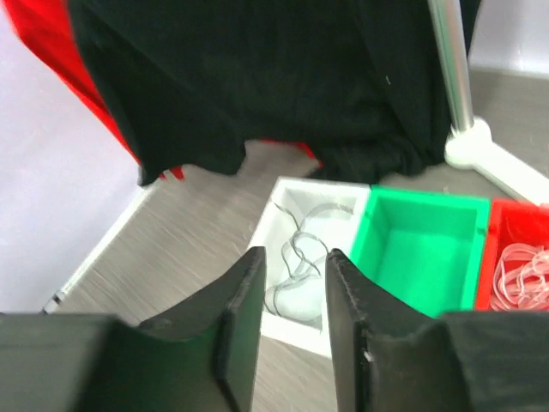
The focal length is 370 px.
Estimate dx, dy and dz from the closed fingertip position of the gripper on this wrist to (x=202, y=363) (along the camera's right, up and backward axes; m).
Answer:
(-0.019, -0.004, 0.093)

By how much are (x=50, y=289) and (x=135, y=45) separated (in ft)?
1.845

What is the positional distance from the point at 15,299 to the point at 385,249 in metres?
0.653

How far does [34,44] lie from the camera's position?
15.34 inches

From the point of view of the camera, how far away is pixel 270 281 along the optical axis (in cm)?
46.4

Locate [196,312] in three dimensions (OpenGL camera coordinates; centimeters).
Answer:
(-1.7, -2.3, -8.3)

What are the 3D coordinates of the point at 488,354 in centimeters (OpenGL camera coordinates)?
(1.8, -1.3, -3.0)

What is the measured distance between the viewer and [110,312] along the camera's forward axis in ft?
1.927

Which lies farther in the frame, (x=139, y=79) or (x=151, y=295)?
(x=151, y=295)

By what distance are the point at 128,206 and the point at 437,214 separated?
1.811 feet

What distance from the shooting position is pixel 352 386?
0.073m

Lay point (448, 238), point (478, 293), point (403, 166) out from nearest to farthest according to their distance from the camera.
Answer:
point (478, 293) < point (448, 238) < point (403, 166)

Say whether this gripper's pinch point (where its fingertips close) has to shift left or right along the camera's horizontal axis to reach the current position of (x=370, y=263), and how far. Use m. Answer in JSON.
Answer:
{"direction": "right", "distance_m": 0.097}

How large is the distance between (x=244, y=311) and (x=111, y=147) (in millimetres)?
693

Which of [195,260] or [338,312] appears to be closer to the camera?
[338,312]

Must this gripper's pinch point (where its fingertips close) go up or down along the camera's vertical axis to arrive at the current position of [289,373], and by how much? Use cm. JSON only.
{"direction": "down", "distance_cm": 17.0}

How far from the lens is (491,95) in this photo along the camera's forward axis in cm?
48.7

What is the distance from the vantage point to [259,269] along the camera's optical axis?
0.122 metres

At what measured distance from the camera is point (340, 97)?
1.453 ft

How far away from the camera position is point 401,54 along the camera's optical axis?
36.7 centimetres

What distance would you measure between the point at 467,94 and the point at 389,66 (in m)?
0.086

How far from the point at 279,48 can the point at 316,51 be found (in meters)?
0.043

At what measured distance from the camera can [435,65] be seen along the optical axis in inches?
14.76

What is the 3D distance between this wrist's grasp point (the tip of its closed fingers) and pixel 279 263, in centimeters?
32.5

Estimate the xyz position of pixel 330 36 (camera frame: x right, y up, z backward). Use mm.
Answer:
(61, 183, -398)

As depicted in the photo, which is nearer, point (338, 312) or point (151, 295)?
point (338, 312)

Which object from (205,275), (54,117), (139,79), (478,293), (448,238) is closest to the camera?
(478,293)
